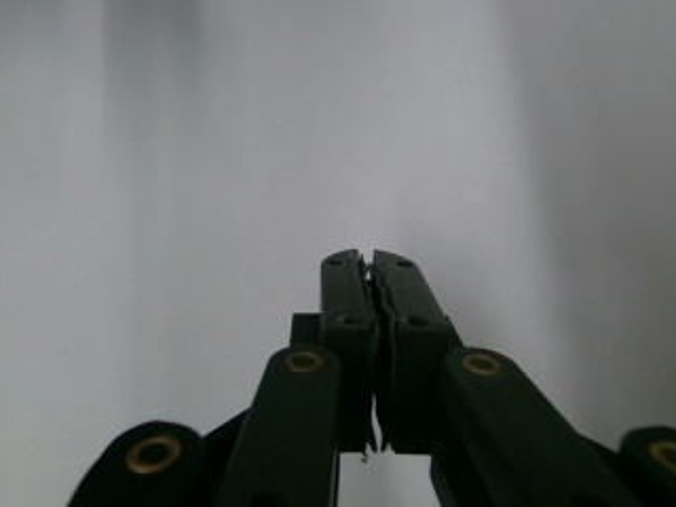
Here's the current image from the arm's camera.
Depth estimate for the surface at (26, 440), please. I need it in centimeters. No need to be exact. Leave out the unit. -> 15
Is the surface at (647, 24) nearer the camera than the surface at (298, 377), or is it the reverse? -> surface at (298, 377)
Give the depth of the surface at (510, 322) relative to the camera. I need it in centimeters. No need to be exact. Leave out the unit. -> 13
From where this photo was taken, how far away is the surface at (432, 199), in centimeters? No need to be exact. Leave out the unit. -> 14
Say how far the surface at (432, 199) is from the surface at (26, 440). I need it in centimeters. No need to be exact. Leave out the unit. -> 16
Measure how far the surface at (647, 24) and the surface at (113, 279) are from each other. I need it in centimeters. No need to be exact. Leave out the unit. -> 19
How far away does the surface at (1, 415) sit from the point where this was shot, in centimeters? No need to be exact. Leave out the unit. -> 15
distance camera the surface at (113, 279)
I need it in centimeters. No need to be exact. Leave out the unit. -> 16
